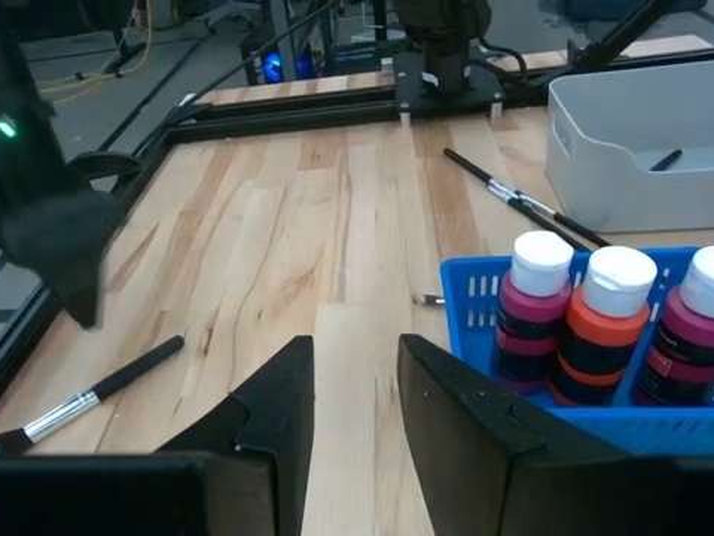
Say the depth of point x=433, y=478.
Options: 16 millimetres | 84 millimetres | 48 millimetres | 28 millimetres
84 millimetres

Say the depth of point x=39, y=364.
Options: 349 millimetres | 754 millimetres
349 millimetres

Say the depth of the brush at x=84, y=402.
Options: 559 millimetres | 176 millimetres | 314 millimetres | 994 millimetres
314 millimetres

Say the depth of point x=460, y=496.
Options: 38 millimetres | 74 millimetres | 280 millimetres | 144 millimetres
74 millimetres

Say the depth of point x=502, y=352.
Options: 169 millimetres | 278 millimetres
278 millimetres

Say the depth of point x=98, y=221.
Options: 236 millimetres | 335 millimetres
236 millimetres

